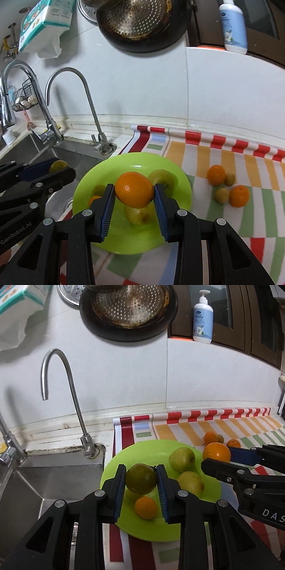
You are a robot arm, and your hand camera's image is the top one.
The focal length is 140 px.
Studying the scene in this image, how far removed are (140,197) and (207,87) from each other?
0.948 feet

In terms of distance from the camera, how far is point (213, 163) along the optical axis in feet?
0.940

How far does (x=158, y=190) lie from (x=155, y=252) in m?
0.134

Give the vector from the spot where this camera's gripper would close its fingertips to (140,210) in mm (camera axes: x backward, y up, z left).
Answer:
(-41, -48, -5)

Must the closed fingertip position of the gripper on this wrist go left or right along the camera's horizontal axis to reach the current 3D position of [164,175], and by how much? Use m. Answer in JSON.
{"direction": "right", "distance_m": 0.044}

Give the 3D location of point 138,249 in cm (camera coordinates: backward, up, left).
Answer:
(-14.3, -14.8, 0.3)

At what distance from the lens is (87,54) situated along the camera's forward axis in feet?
1.069

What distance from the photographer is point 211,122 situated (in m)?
0.317

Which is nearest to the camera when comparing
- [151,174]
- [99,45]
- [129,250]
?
[129,250]

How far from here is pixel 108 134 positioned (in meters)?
0.450

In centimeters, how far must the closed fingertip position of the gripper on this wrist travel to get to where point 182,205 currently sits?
11.7

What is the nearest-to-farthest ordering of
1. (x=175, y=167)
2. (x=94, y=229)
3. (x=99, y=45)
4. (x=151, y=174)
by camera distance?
(x=94, y=229) → (x=151, y=174) → (x=175, y=167) → (x=99, y=45)

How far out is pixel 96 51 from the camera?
12.30 inches

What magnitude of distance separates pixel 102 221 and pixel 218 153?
32.7 centimetres

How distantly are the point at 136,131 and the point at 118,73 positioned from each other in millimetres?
180

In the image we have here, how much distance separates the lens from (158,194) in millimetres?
96

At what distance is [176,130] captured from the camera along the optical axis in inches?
13.62

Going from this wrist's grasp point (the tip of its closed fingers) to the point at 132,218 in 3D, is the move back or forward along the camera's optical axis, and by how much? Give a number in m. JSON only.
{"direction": "forward", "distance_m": 0.042}

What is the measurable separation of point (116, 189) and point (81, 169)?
11.40 inches

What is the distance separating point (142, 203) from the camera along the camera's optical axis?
0.337 feet

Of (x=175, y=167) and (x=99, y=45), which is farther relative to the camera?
(x=99, y=45)

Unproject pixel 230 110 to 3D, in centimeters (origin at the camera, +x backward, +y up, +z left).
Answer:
(-27.6, 8.2, -21.9)

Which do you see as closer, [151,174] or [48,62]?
[151,174]

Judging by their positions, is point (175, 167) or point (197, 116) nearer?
point (175, 167)

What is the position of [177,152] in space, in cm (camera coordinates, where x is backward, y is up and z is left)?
(-33.4, -2.4, -8.8)

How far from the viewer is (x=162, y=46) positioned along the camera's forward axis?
0.246m

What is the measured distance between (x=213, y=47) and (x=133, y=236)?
41.7 cm
